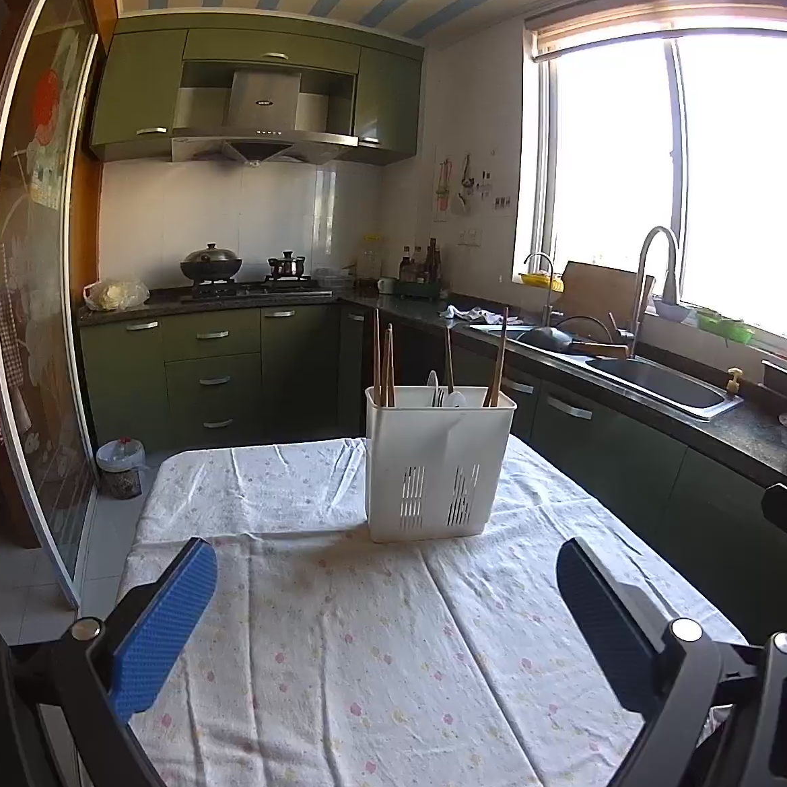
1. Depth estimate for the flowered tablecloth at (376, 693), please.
Roughly 10 inches from the viewpoint.
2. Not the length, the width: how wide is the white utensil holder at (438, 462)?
5 inches wide.
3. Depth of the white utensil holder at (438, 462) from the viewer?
I'd estimate 16 inches.
